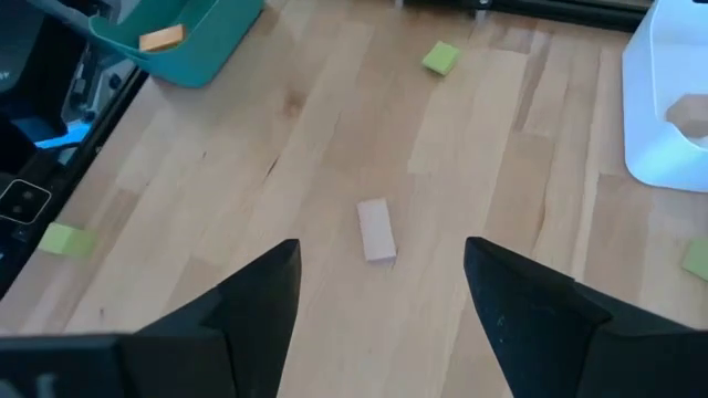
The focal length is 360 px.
forward end effector travel left to the light green cube block @ <697, 253>: 0.185 m
the light green cube block @ <697, 253> left/right of gripper: right
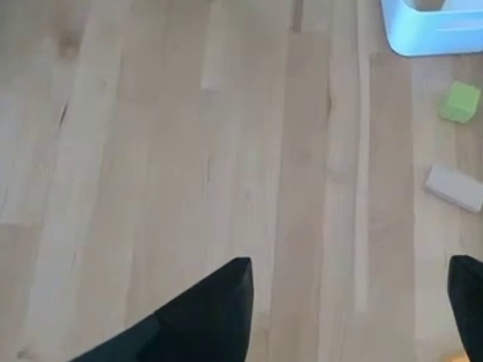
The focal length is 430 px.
forward end effector travel left to the green block @ <459, 102>: 0.363 m
the green block @ <459, 102> left/right of gripper: right
